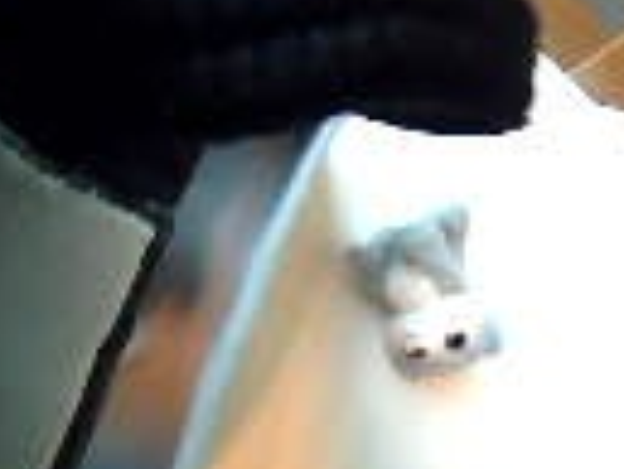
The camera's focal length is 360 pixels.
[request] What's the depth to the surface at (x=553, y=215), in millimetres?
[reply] Its depth is about 346 millimetres.
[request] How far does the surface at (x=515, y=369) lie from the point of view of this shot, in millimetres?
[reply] 315 millimetres from the camera.
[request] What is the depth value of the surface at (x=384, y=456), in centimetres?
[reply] About 28.0 centimetres.
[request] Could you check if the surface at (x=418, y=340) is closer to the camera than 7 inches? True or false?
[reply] False
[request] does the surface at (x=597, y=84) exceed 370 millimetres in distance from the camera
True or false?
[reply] True
